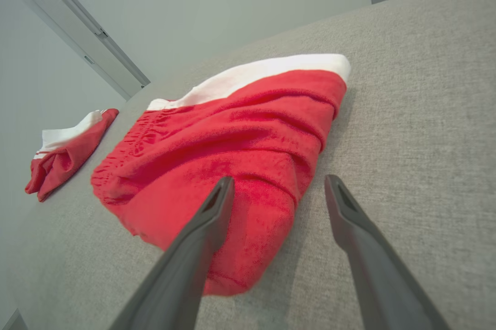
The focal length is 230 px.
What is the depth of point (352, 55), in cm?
19.0
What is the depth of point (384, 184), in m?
0.111
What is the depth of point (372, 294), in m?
0.061
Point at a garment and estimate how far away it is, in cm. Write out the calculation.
Location: (70, 143)
Endpoints: (25, 191), (93, 111)
Size in the image = sqrt((93 - 25)^2 + (191 - 111)^2) = 105 px
True size ≈ 16.2 cm
Depth = focal length * true size / size in the image = 230 * 16.2 / 105 = 35.5 cm
